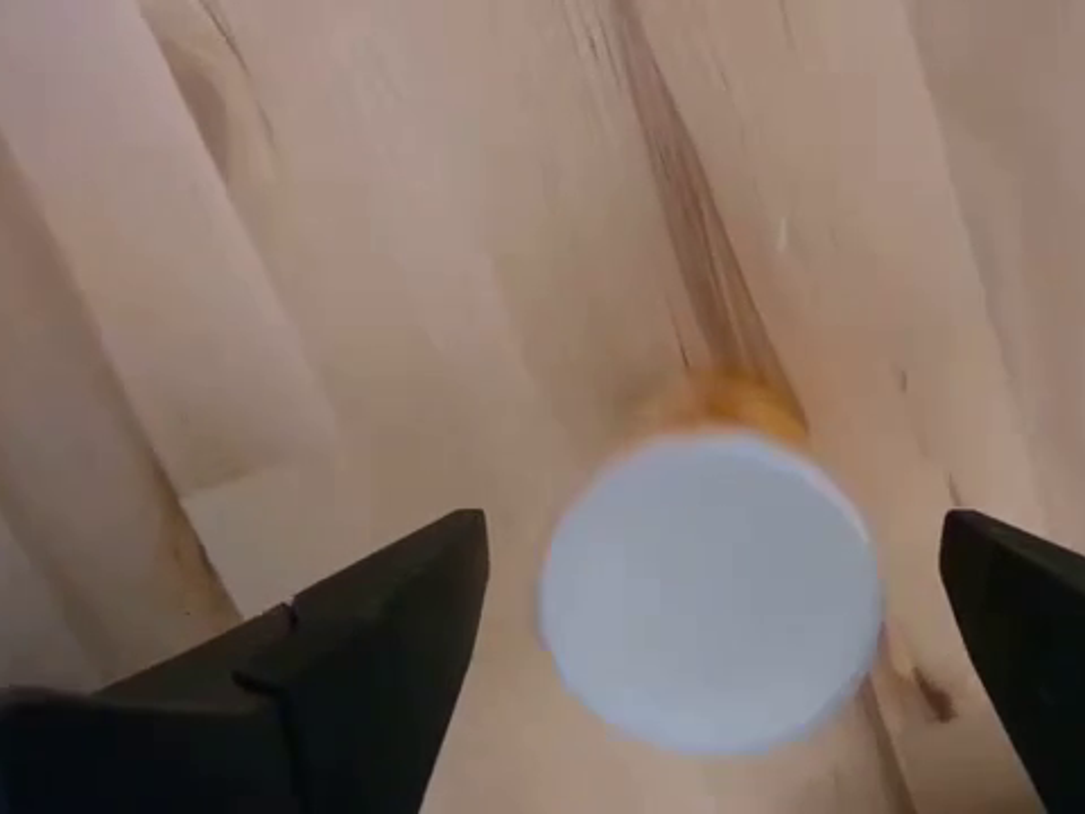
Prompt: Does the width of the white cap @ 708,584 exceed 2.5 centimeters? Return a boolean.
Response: true

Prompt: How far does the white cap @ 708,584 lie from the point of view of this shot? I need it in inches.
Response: The depth is 3.5 inches.

